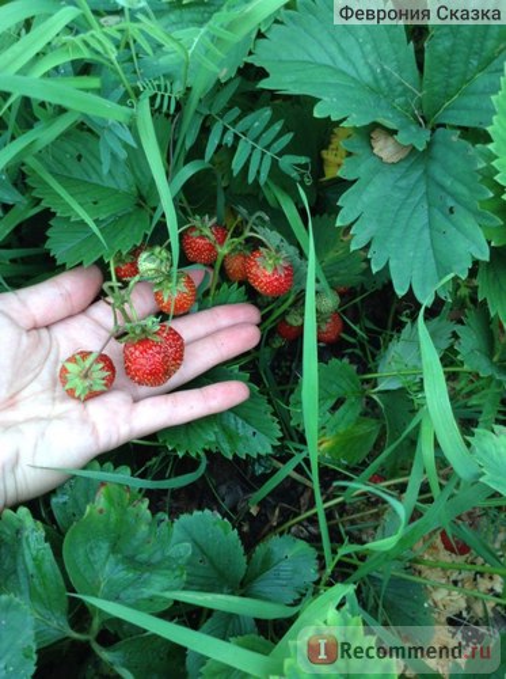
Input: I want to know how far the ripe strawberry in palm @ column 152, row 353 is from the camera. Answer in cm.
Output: ~54.8 centimeters.
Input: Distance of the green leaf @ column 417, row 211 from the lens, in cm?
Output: ~54.0 centimeters.
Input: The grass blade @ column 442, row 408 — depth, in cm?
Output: ~48.9 centimeters.
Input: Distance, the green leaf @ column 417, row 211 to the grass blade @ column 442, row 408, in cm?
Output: ~10.7 centimeters.
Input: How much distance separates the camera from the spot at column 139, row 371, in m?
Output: ~0.552 meters.
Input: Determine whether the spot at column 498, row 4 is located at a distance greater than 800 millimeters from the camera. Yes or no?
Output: No.
